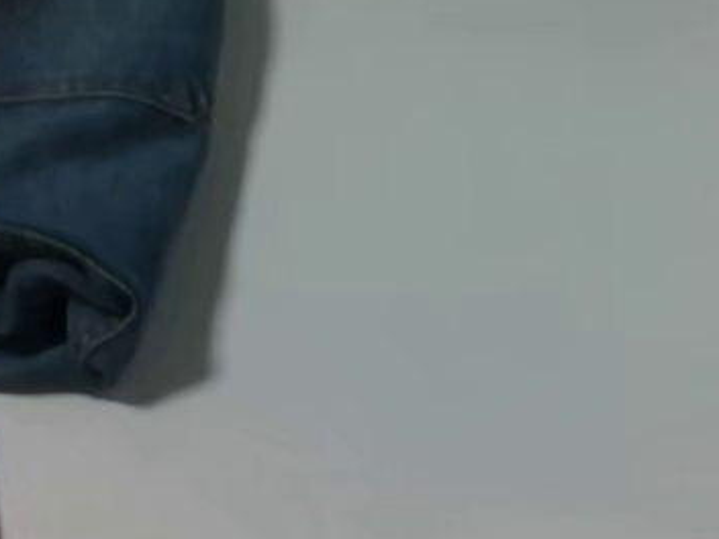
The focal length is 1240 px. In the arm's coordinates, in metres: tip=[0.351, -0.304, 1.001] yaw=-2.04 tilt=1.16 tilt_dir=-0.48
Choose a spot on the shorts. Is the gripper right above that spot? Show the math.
Shorts: pixel (3, 125)
Going straight down, the gripper lands: below the image
Error right in the image ~ -0.139 m
Error up in the image ~ 0.265 m
Image right, in the arm's axes = (cos(yaw), sin(yaw)) = (cos(-2.04), sin(-2.04)) = (-0.452, -0.892)
Image up, in the arm's axes = (-sin(yaw), cos(yaw)) = (0.892, -0.452)
Move = error right * image right + error up * image up = -0.139 * (-0.452, -0.892) + 0.265 * (0.892, -0.452) = (0.299, 0.004) m
New position = tip + move = (0.351, -0.304) + (0.299, 0.004) = (0.650, -0.300) m
Distance to move = sqrt(0.299**2 + 0.004**2) = 0.299 m
Lined up (within 0.02 m)? 0.299 >= 0.02, so no
